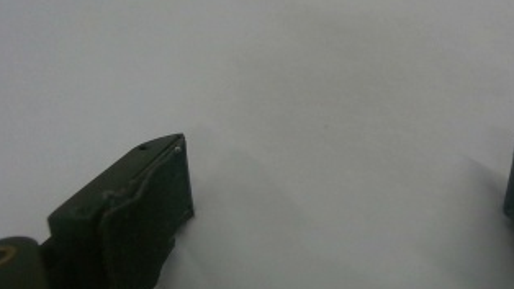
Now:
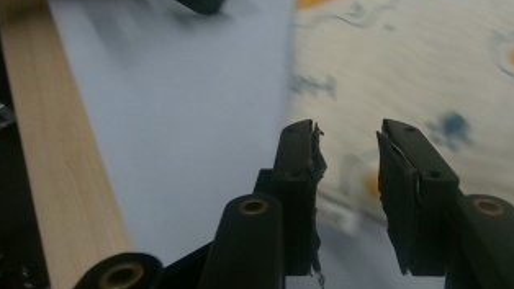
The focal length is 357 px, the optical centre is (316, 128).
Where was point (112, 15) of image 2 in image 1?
out of view
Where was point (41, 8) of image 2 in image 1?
out of view
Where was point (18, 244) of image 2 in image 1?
out of view
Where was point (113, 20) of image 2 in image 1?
out of view
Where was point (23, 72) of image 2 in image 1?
out of view
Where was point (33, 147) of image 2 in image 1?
out of view
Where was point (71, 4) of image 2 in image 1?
out of view
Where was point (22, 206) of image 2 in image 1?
out of view
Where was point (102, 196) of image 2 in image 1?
out of view
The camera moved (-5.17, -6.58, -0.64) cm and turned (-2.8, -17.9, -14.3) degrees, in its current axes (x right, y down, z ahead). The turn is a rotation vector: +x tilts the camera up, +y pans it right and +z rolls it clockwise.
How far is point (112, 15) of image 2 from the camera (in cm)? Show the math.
Match in image 1: out of view, so can't triangulate
Depth by eye ~ 22.1 cm
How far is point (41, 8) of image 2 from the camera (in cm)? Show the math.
Match in image 1: out of view, so can't triangulate
Depth by eye ~ 26.1 cm
